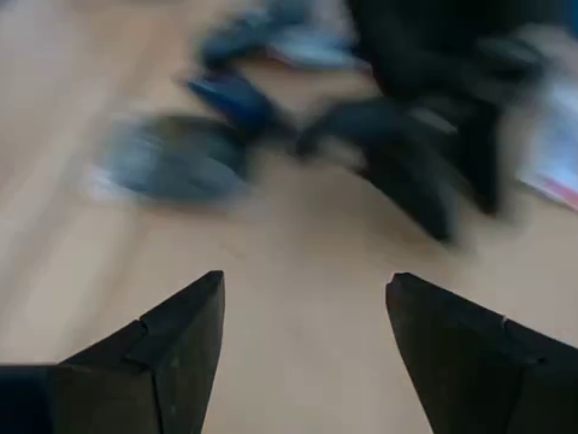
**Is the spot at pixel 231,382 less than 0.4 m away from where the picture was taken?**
yes

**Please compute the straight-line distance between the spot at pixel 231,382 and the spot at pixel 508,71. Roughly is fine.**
approx. 0.22 m

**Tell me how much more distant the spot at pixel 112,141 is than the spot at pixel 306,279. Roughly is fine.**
approx. 0.05 m

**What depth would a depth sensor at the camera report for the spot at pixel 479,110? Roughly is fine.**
approx. 0.22 m

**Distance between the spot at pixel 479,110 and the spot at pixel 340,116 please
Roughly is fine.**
approx. 0.09 m

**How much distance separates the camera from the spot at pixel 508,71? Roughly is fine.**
approx. 0.22 m

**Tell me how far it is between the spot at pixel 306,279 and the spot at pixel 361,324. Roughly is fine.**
approx. 0.04 m

